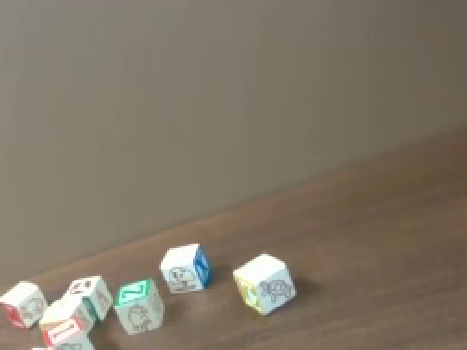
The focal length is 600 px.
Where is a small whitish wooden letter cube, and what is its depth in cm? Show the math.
Position in the image: (262, 276)
Edges: (241, 297), (286, 271)
Size in the image = √((286 - 241)² + (297 - 271)²) = 52 px
Physical size ≈ 4.0 cm
Depth = focal length × physical size / size in the image = 600 × 4.0 / 52 = 46.2 cm
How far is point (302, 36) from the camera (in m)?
0.570
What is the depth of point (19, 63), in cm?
57.7
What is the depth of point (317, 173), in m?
0.629
